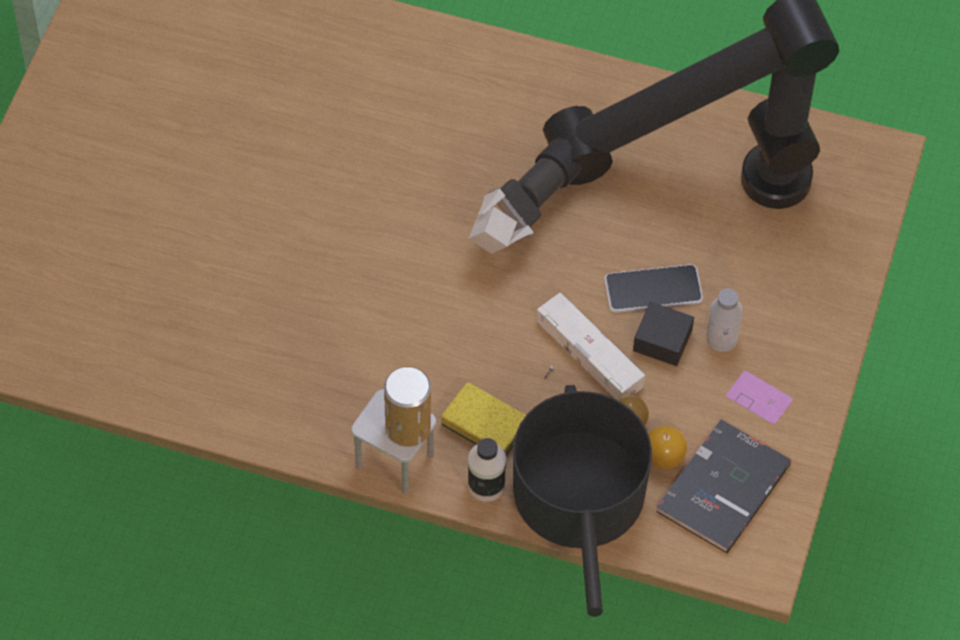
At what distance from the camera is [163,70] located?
479.3cm

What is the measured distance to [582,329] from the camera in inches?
177.41

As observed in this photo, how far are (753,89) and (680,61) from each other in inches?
6.00

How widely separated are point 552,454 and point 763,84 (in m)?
1.548

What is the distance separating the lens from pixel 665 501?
172.39 inches

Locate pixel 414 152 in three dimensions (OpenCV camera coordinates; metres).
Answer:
(-0.103, -0.263, 4.715)

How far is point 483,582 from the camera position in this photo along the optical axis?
520.3 cm

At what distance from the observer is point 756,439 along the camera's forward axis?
4.435 meters

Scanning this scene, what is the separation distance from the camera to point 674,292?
4575 mm

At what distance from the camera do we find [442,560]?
5.224 metres

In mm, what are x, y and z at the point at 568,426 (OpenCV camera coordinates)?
(130, 157, 4434)

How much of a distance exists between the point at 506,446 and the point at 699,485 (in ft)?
0.944

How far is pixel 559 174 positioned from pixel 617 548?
61.2 centimetres

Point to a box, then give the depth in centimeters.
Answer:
(590, 347), 449.0 centimeters

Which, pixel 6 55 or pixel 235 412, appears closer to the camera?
pixel 235 412

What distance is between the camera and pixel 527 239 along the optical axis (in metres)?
4.632

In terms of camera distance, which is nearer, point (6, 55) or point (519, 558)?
point (519, 558)

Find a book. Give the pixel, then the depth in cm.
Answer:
(723,486), 439.3 cm

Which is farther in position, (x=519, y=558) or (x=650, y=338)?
(x=519, y=558)
